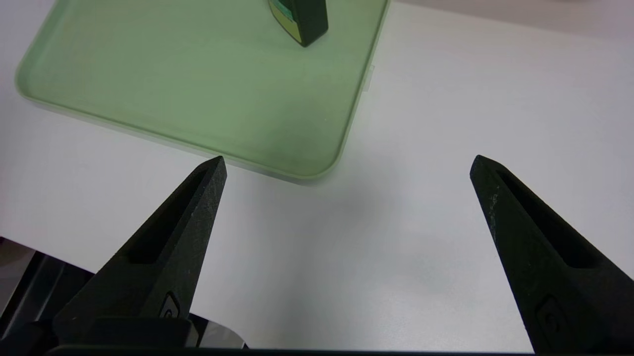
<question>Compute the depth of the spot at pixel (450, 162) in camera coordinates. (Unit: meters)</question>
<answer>0.298m</answer>
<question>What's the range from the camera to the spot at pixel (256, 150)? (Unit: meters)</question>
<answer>0.318m</answer>
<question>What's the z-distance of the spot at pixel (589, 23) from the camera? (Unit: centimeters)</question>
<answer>31.8cm</answer>
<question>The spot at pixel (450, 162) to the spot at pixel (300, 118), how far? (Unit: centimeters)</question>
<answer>15.0cm</answer>
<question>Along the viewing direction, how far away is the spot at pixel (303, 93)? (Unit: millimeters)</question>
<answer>328mm</answer>
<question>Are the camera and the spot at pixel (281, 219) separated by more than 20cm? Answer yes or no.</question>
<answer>Yes</answer>
